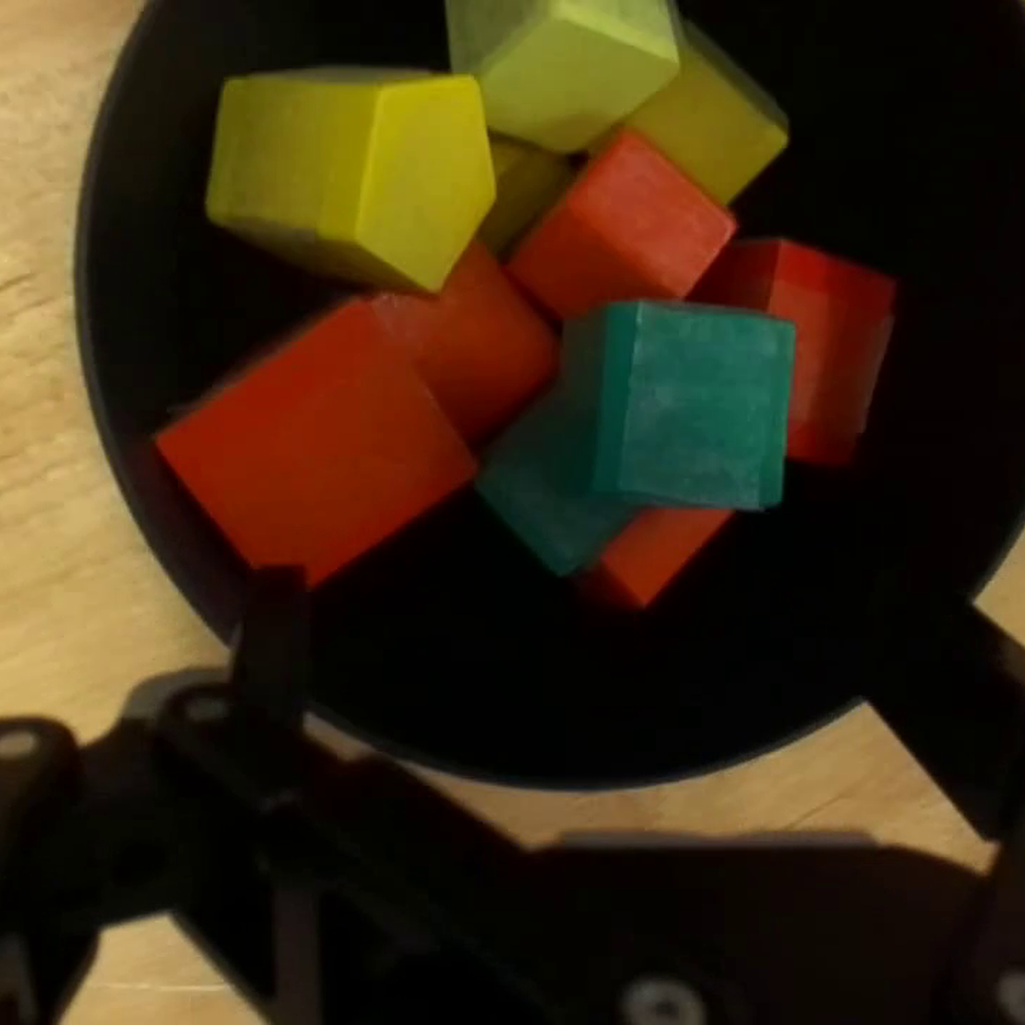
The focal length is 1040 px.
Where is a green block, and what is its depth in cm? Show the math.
Pixel: (698, 406)
Endpoints: (666, 504), (683, 305)
Size in the image = sqrt((683 - 666)^2 + (504 - 305)^2) = 200 px
Physical size ≈ 3.3 cm
Distance from the camera = focal length * physical size / size in the image = 1040 * 3.3 / 200 = 17.2 cm
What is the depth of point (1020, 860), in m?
0.084
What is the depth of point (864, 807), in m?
0.258
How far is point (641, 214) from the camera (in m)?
0.193
